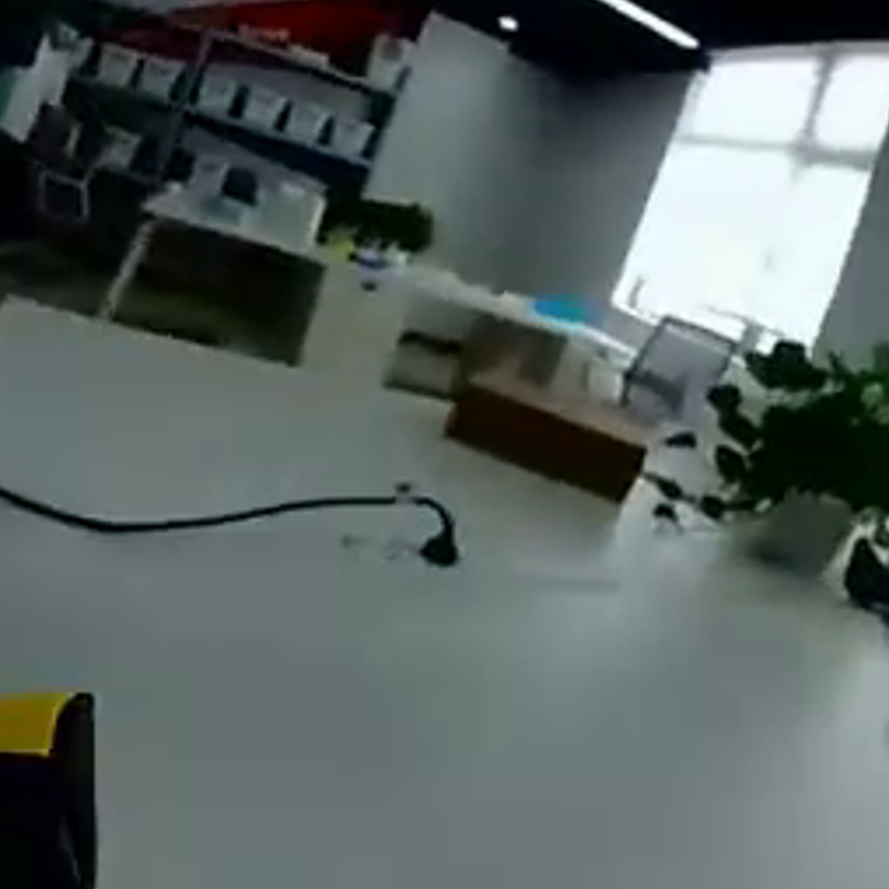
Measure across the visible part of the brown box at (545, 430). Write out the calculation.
Actual size ≈ 29.5 cm
Edge pixels: (457, 401), (643, 463)
Size in pixels = sqrt((643 - 457)^2 + (463 - 401)^2) = 196 px
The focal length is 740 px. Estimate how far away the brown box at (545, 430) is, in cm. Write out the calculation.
Depth = focal length * actual size / size in pixels = 740 * 29.5 / 196 = 111.4 cm
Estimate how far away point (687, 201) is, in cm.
440.8
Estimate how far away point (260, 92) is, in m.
4.97
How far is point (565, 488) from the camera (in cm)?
108.8
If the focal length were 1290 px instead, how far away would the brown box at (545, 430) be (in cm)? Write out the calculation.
Depth = focal length * actual size / size in pixels = 1290 * 29.5 / 196 = 194.2 cm
